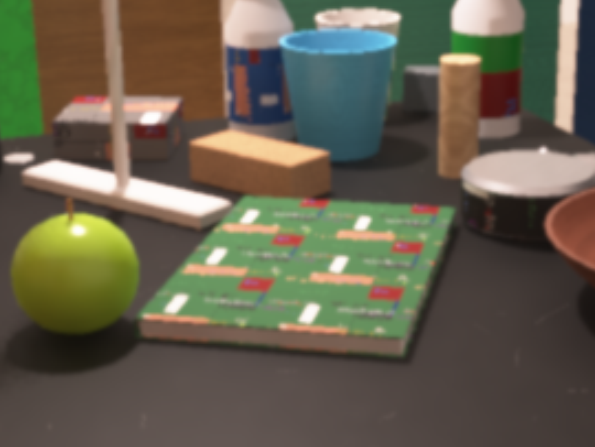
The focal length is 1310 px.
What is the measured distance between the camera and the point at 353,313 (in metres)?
0.655

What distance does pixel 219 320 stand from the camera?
65.1cm

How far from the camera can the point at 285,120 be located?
3.258ft

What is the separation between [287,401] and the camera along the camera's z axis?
0.589 m

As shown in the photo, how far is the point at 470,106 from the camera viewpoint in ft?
2.907

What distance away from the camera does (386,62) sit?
3.060 ft

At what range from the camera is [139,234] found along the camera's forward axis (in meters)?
0.807
